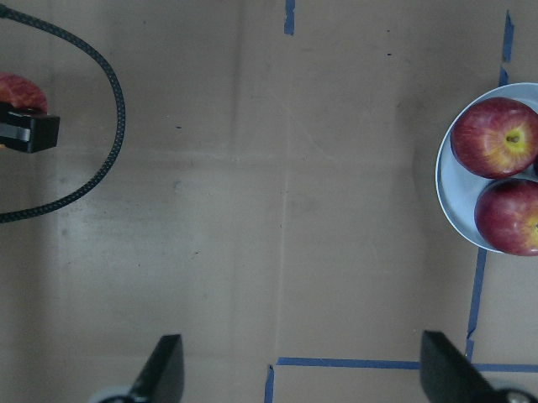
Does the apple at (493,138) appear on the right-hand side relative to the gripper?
Yep.
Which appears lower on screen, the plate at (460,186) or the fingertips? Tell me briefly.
The fingertips are lower in the picture.
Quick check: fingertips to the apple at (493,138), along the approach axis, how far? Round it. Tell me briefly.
21 cm or so.
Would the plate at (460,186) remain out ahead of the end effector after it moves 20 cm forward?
Yep.
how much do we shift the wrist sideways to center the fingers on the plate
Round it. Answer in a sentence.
My estimate is 19 cm to the right.
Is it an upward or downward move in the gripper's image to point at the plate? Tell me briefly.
Up in the wrist-cam view.
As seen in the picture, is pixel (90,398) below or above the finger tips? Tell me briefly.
Pixel (90,398) appears below the finger tips in the picture.
